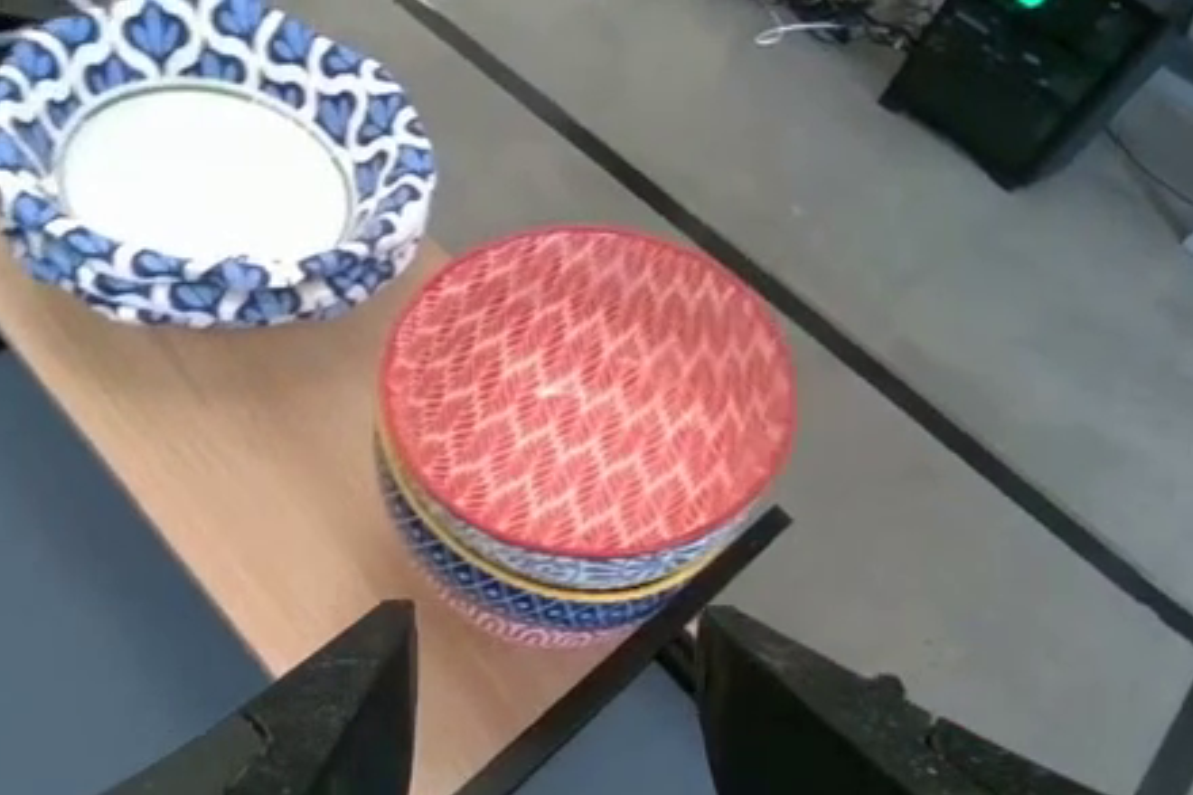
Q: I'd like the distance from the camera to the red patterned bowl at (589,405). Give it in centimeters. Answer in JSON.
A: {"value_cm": 26.5}
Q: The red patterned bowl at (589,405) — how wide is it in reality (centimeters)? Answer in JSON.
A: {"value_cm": 11.9}
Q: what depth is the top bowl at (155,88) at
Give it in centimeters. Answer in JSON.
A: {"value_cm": 42.0}
